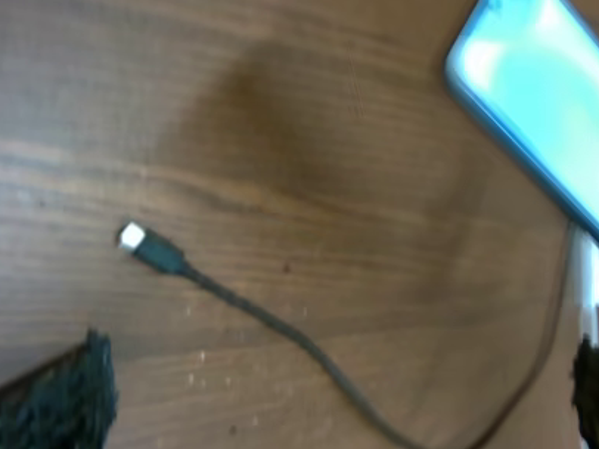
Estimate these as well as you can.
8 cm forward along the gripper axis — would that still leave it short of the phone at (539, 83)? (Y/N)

Y

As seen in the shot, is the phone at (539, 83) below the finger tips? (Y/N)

N

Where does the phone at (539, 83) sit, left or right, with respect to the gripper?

right

